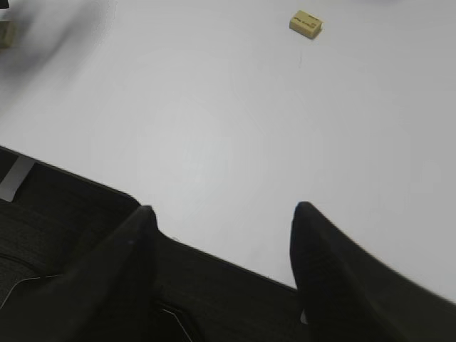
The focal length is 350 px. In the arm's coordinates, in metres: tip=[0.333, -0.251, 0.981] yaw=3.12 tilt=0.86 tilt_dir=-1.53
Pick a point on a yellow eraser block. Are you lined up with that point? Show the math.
Yellow eraser block: pixel (303, 23)
Spot straight below the gripper: (243, 306)
Gap right in the picture ≈ 0.081 m
Gap up in the picture ≈ 0.274 m
Picture right, in the arm's axes = (cos(yaw), sin(yaw)) = (cos(3.12), sin(3.12)) = (-1.000, 0.022)
Picture up, in the arm's axes = (-sin(yaw), cos(yaw)) = (-0.022, -1.000)
Move = gap right × picture right + gap up × picture up = 0.081 × (-1.000, 0.022) + 0.274 × (-0.022, -1.000) = (-0.087, -0.272) m
Target = tip + move = (0.333, -0.251) + (-0.087, -0.272) = (0.246, -0.523) m
Length of the move = √((-0.087)² + (-0.272)²) = 0.286 m
Lined up (within 0.02 m)? 0.286 ≥ 0.02, so no
